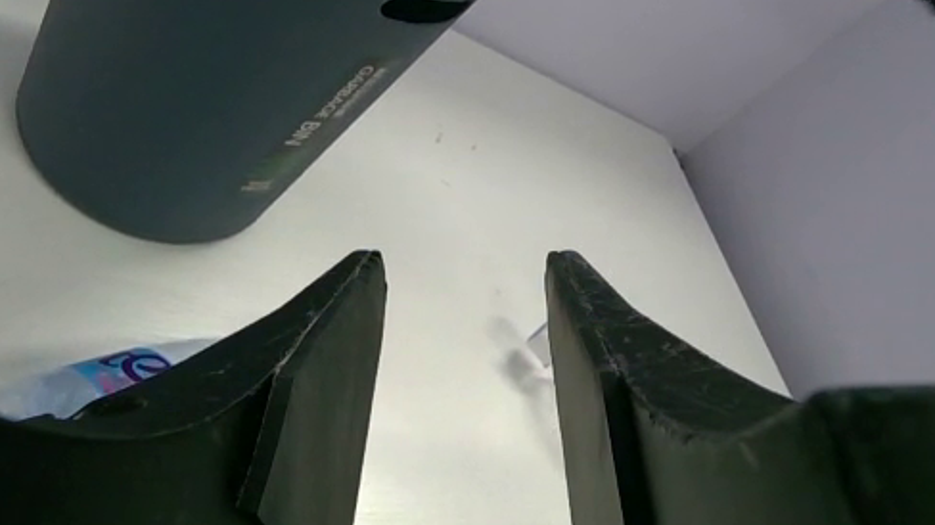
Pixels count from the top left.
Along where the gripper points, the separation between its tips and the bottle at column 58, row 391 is 3.5 cm.
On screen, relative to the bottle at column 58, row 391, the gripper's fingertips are higher.
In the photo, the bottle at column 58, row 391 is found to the left of the gripper.
